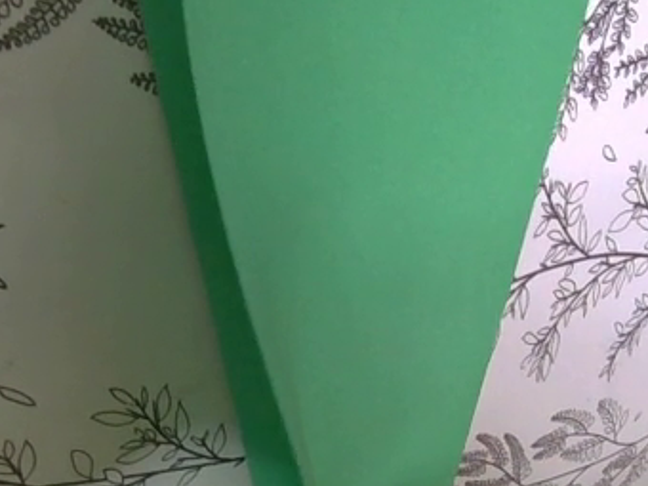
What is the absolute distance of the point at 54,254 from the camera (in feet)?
0.303

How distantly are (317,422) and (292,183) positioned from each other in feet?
0.136

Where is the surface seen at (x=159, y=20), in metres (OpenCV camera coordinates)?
(-0.021, -0.028, 0.093)

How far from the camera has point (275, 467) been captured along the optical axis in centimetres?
12.3

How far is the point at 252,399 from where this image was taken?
116mm

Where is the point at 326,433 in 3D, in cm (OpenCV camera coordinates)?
(0.0, 3.3, 12.6)

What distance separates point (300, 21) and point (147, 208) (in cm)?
3.4

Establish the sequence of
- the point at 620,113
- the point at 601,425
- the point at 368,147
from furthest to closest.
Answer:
1. the point at 601,425
2. the point at 620,113
3. the point at 368,147

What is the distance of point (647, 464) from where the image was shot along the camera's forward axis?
206mm

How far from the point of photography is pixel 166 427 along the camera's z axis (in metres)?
0.109

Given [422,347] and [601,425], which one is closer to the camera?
[422,347]

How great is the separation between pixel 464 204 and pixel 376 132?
0.025 m

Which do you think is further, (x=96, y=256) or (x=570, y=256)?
(x=570, y=256)

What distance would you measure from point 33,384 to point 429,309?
0.229 ft

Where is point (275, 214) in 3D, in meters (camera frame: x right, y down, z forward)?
(-0.007, -0.004, 0.110)

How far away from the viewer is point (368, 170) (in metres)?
0.119

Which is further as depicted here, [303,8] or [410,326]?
[410,326]

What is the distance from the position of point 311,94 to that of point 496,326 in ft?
0.216

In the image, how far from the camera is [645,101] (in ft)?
0.526

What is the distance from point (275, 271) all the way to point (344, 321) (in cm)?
1.7

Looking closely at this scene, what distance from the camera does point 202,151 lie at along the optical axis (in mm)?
101

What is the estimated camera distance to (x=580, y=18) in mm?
140

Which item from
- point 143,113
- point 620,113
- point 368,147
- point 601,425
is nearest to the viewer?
point 143,113
